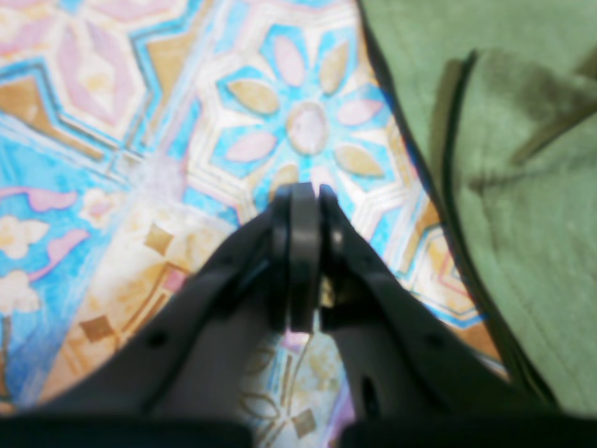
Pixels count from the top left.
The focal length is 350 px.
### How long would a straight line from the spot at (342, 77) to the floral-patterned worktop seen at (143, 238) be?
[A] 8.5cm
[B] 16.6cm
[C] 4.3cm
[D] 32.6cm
A

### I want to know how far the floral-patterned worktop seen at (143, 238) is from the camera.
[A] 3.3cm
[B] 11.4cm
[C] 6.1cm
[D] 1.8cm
B

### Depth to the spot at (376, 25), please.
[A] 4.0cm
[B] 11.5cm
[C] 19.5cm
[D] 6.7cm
B

